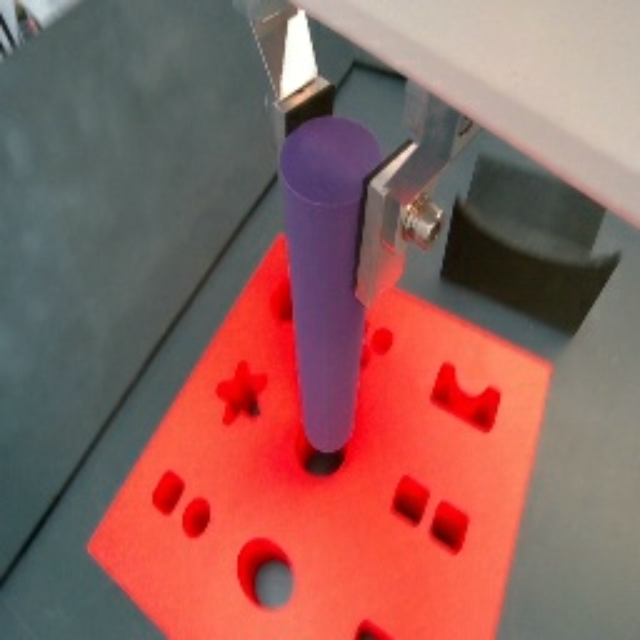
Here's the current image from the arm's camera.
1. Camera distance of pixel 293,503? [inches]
about 9.7 in
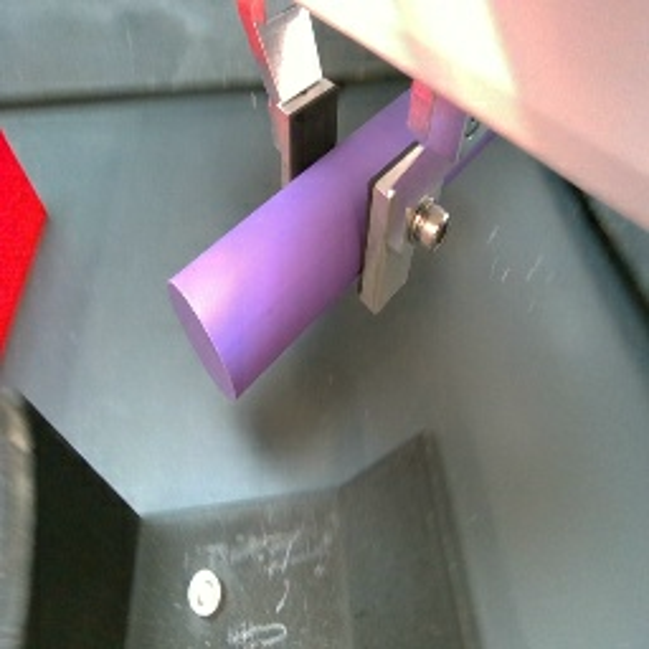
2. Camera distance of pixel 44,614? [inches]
about 3.3 in
